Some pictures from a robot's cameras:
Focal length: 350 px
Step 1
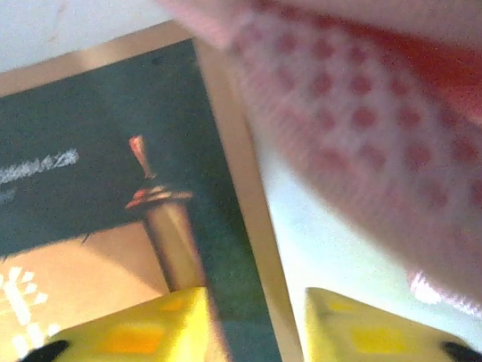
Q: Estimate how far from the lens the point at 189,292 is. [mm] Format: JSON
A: {"answer_mm": 85}
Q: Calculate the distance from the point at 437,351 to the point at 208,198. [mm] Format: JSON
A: {"answer_mm": 64}
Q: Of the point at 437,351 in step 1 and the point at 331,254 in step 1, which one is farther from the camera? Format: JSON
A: {"answer": "point at 331,254 in step 1"}
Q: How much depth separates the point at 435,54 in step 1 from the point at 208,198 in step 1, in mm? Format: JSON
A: {"answer_mm": 24}
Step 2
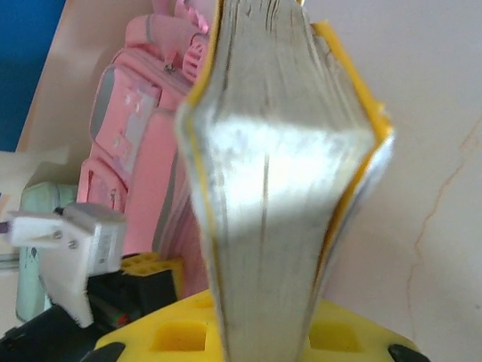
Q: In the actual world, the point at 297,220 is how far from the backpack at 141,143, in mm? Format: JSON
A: {"answer_mm": 349}
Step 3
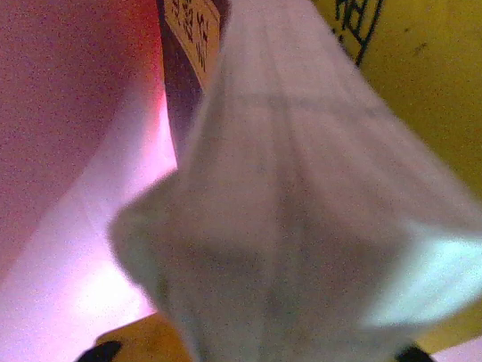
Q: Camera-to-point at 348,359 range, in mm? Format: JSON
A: {"answer_mm": 59}
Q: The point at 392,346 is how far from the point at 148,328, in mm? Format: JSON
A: {"answer_mm": 46}
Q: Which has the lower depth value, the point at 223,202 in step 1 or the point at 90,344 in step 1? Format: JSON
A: {"answer": "point at 90,344 in step 1"}
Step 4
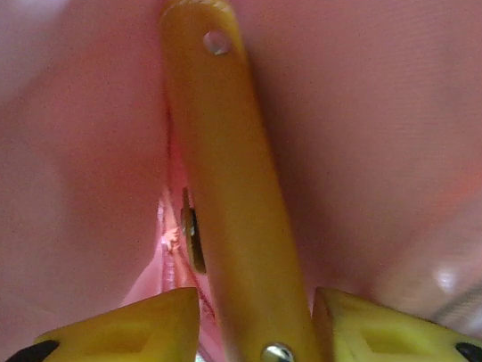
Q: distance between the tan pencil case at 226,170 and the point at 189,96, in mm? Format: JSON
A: {"answer_mm": 19}
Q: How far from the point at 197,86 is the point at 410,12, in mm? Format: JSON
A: {"answer_mm": 43}
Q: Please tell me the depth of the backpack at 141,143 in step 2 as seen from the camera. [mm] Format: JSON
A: {"answer_mm": 376}
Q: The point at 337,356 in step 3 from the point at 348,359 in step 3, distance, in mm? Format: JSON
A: {"answer_mm": 2}
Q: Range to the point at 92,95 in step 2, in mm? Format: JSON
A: {"answer_mm": 593}
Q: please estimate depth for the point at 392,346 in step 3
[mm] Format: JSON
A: {"answer_mm": 61}
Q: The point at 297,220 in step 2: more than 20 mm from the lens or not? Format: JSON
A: {"answer": true}
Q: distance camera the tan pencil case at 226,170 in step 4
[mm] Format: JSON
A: {"answer_mm": 73}
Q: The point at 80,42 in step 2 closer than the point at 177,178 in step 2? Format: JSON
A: {"answer": false}
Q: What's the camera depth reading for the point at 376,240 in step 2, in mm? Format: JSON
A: {"answer_mm": 257}
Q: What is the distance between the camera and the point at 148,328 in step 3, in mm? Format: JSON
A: {"answer_mm": 70}
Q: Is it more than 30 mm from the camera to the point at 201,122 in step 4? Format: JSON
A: {"answer": true}
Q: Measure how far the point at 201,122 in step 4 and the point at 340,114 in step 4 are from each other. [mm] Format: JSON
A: {"answer_mm": 30}
